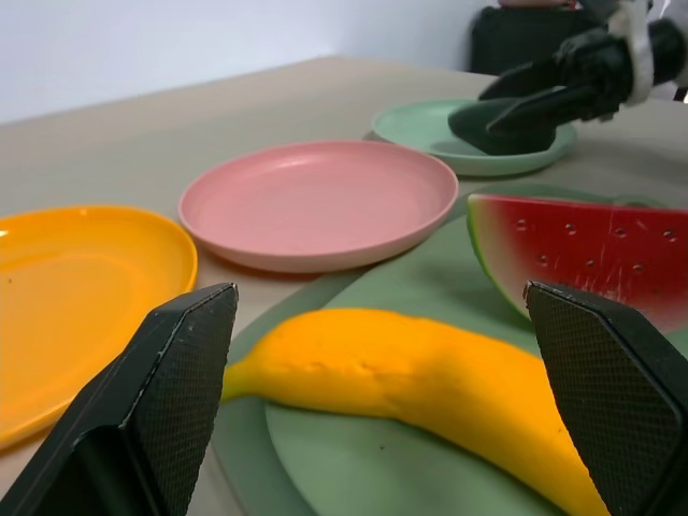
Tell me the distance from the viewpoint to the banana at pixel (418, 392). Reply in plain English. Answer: The banana at pixel (418, 392) is at a depth of 145 mm.
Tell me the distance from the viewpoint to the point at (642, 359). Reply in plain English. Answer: The point at (642, 359) is at a depth of 64 mm.
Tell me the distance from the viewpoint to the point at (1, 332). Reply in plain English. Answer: The point at (1, 332) is at a depth of 220 mm.
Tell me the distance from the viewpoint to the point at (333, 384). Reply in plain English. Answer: The point at (333, 384) is at a depth of 153 mm.
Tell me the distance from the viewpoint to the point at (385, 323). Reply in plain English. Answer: The point at (385, 323) is at a depth of 161 mm.
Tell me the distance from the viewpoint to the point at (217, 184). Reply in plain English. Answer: The point at (217, 184) is at a depth of 350 mm.
